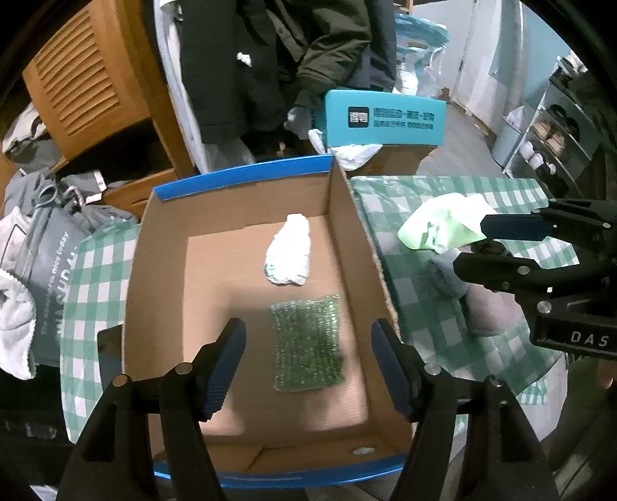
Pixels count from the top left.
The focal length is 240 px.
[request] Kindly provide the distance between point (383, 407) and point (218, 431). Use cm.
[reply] Somewhere around 18.7 centimeters.
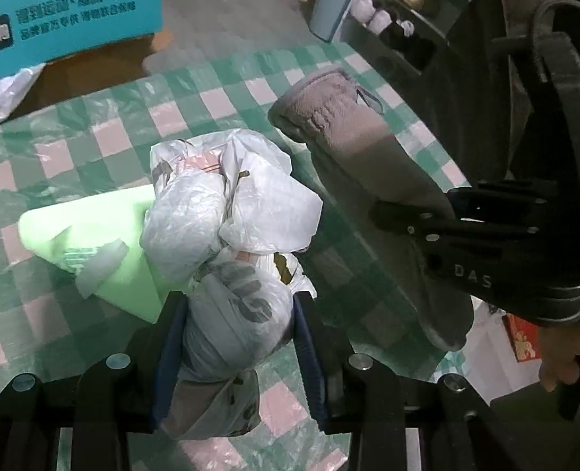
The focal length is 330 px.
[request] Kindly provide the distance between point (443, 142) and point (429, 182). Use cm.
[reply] Somewhere around 75.7 centimeters.
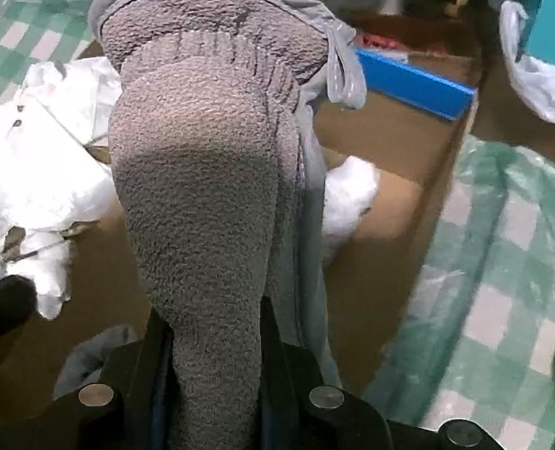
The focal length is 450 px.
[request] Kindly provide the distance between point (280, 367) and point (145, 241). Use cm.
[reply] Somewhere around 4.0 centimeters.
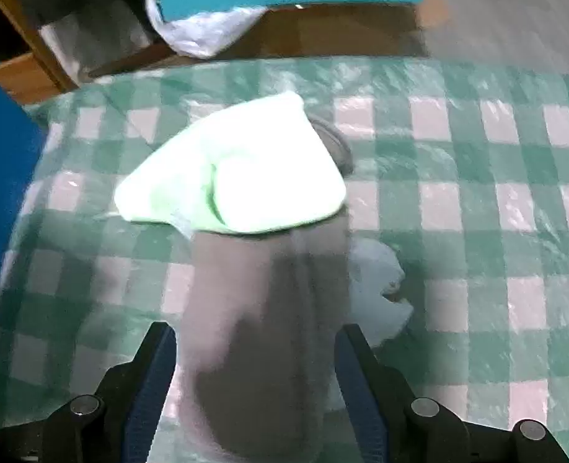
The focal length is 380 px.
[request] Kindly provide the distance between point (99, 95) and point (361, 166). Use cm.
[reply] Somewhere around 24.6 centimeters.
